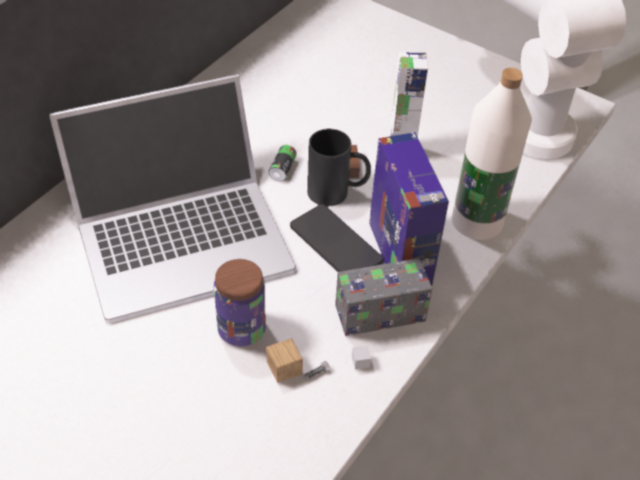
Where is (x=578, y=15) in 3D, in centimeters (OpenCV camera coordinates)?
(40.3, -35.0, 143.0)

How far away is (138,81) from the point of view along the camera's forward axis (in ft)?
5.36

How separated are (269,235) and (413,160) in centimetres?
28.2

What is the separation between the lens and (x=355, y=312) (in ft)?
4.41

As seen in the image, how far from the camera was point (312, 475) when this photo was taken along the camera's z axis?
1.23 metres

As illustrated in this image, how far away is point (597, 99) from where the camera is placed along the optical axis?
5.824 feet

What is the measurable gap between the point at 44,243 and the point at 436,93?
78.5 centimetres

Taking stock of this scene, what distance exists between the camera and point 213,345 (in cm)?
136.5

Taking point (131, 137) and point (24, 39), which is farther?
point (131, 137)

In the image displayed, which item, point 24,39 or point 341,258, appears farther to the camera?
point 341,258

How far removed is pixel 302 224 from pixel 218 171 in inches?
6.70

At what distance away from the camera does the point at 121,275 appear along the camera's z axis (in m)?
1.43

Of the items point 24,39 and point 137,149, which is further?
point 137,149

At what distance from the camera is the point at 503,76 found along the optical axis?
131.5cm

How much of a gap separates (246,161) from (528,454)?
108.0cm

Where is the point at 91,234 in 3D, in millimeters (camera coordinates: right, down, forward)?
(-370, -9, 1485)

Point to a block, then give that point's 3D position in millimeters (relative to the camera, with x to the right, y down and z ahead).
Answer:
[361, 357], at (60, 171, 1331)

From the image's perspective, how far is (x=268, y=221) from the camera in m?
1.52
